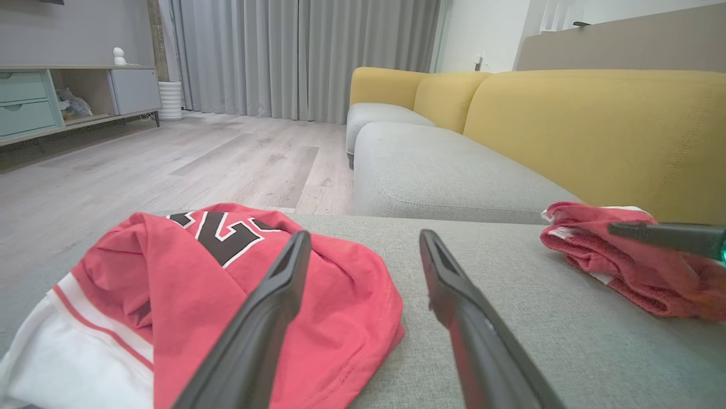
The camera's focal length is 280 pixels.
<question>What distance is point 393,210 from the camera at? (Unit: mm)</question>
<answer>Maybe 605 mm.</answer>
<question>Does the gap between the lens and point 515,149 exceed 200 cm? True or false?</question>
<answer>False.</answer>
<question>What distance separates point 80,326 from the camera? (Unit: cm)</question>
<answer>Maybe 17.9 cm.</answer>
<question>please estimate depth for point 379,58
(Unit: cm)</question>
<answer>Point 379,58 sits about 323.1 cm away.</answer>
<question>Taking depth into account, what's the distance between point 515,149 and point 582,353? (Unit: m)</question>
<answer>Roughly 1.036 m in a straight line.</answer>
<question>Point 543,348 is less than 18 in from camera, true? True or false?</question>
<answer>True.</answer>
